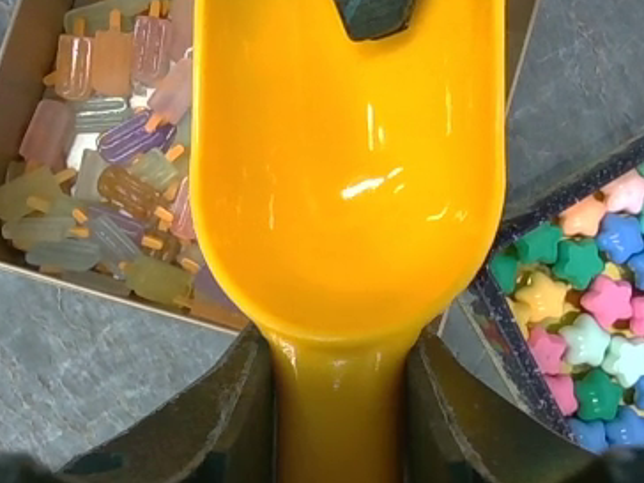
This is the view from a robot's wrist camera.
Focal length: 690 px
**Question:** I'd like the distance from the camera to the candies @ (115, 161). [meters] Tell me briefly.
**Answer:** The candies @ (115, 161) is at a depth of 0.296m.

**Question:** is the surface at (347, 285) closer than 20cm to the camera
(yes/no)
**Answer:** Yes

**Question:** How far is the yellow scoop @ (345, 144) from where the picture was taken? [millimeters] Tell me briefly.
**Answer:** The camera is separated from the yellow scoop @ (345, 144) by 146mm.

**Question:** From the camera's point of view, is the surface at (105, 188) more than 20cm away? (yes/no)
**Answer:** Yes

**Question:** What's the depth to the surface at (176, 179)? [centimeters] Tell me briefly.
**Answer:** Along the camera's viewing axis, the surface at (176, 179) is 29.8cm out.

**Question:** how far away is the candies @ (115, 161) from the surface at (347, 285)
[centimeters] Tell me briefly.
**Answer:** The real-world distance between the surface at (347, 285) and the candies @ (115, 161) is approximately 19.7cm.

